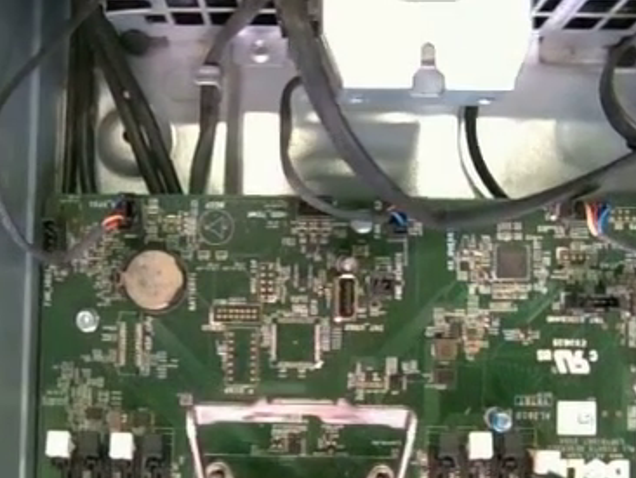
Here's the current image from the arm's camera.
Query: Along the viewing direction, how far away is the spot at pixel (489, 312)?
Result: 9.5in.
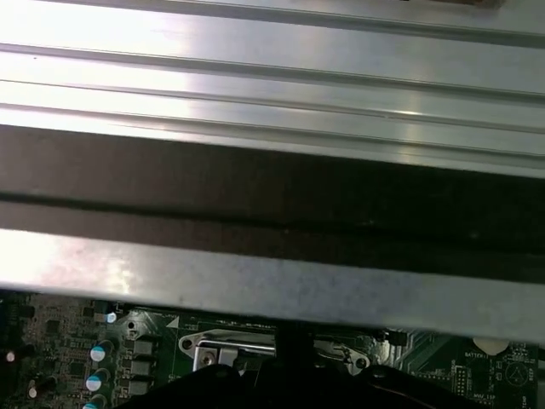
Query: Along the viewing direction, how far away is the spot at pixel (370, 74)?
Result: 8.5in.
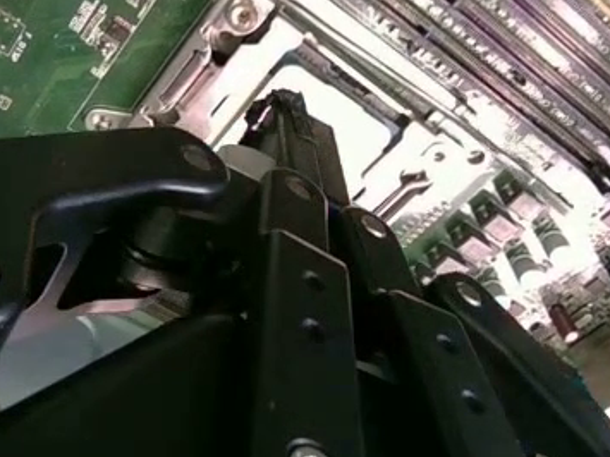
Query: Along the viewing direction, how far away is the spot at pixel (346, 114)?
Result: 7.4in.
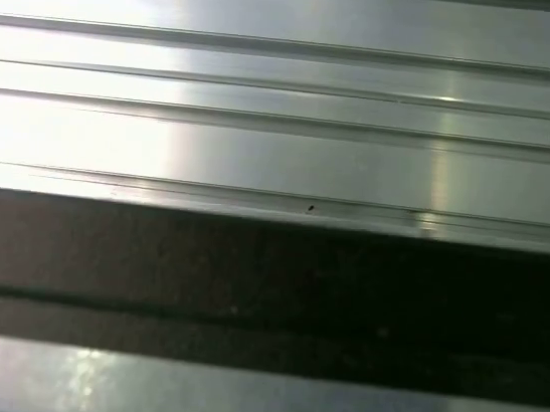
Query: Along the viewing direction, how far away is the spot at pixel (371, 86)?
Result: 8.3in.
